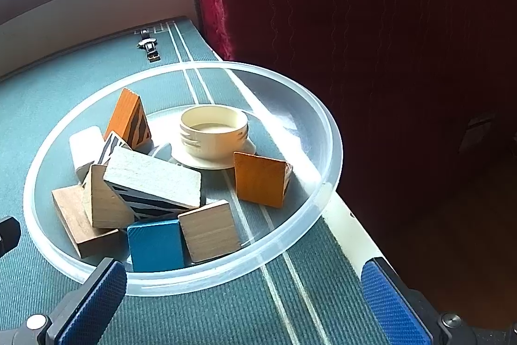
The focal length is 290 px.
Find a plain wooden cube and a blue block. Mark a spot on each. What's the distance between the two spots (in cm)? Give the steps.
Plain wooden cube: pixel (208, 230), depth ≈ 15.8 cm
Blue block: pixel (155, 245), depth ≈ 14.9 cm
Gap across the image ≈ 2.9 cm
Depth gap = 15.8 − 14.9 = 0.9 cm
Distance = √(gap across the image² + depth gap²) = √(2.9² + 0.9²) = 3.0 cm
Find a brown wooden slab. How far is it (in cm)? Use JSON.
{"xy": [75, 221], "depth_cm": 15.3}
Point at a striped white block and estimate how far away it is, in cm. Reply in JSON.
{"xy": [150, 184], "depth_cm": 16.2}
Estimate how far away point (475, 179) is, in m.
0.98
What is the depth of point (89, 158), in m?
0.19
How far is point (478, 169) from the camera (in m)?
0.92
